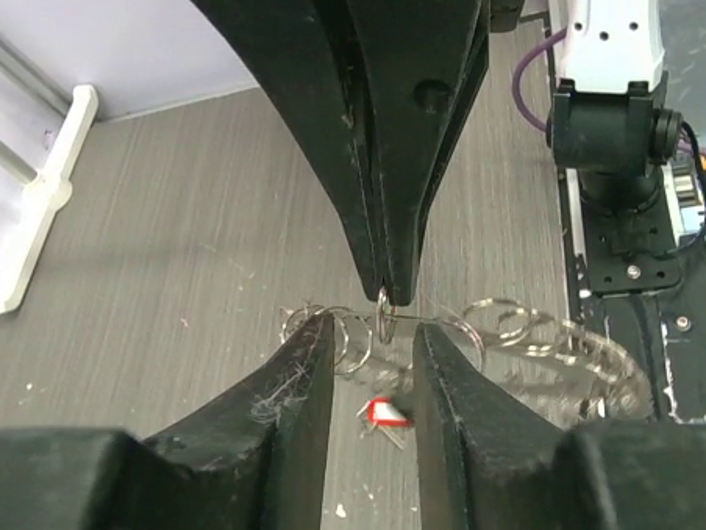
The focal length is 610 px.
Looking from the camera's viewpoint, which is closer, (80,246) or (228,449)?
(228,449)

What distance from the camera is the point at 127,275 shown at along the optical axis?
0.730 meters

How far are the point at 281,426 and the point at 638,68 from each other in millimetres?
390

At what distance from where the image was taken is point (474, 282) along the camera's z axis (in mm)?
547

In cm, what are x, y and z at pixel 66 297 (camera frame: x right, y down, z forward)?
(-34.7, 3.9, 75.5)

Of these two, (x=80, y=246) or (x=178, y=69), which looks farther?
(x=178, y=69)

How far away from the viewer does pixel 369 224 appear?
0.152m

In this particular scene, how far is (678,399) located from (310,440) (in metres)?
0.417

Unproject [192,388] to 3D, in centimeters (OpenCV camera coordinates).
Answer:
(-15.9, 12.2, 61.6)

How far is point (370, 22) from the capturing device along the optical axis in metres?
0.100

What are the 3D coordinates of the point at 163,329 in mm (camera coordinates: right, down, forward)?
(-204, 69, 669)

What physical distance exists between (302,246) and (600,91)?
341 millimetres

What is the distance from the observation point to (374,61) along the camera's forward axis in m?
0.111

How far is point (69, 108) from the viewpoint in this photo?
94.2 centimetres

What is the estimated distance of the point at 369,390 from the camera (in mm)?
539

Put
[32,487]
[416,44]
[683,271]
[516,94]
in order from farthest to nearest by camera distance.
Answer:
[516,94]
[683,271]
[416,44]
[32,487]

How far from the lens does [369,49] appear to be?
10.7 centimetres

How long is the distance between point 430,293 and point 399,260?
1.324 ft

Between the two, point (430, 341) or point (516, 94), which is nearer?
point (430, 341)

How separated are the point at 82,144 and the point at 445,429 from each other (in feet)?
3.053

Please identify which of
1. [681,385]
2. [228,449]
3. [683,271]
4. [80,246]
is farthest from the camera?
[80,246]

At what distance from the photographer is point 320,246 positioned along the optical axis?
636 mm

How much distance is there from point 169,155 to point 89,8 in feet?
0.696
